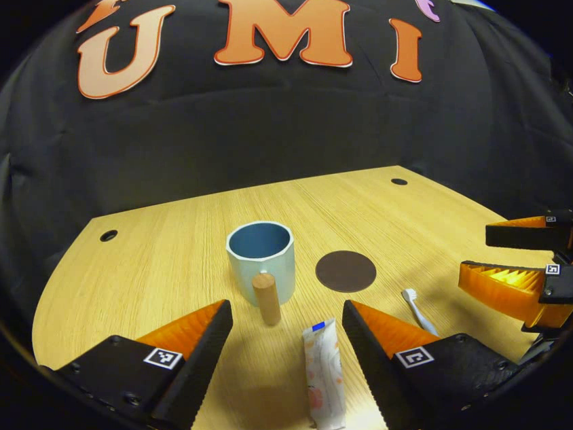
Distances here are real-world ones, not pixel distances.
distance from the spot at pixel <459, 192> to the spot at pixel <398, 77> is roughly 19 inches
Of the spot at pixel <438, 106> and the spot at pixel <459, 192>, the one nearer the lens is the spot at pixel <438, 106>.
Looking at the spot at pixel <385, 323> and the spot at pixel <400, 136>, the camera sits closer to the spot at pixel <385, 323>.
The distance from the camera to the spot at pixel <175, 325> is 4 inches.
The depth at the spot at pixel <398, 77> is 19 inches.
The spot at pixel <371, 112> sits 23 inches from the camera.
